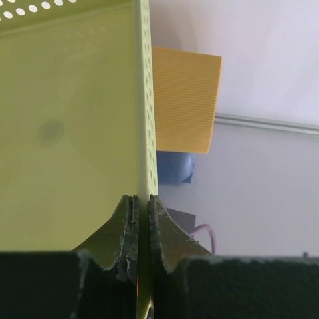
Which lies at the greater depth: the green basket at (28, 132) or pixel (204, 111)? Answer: pixel (204, 111)
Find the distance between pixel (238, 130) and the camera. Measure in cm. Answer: approximately 105.7 cm
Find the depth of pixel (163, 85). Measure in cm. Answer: approximately 56.1 cm
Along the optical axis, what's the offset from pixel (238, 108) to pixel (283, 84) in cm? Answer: approximately -16.3 cm
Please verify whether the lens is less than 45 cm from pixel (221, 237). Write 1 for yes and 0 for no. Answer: 0
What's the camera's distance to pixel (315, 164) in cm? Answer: approximately 99.1 cm
